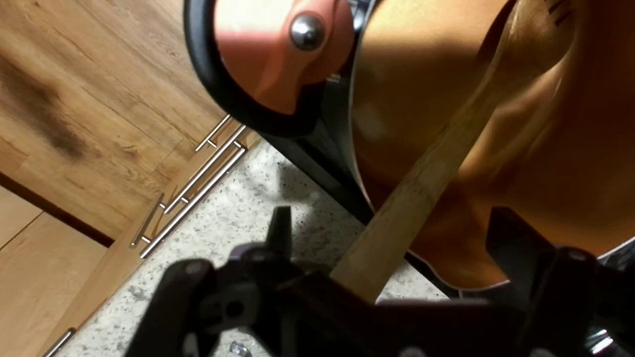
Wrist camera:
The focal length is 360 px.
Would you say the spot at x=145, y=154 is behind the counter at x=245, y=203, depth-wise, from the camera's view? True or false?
true
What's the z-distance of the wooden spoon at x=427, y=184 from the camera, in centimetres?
The depth is 19.5 cm.
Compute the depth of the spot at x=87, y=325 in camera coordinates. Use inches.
Its depth is about 16.3 in.
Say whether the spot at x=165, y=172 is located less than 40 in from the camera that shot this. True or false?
false
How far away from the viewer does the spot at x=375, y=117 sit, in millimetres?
308 mm, roughly.
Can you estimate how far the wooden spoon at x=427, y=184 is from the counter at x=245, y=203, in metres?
They're about 0.227 m apart.
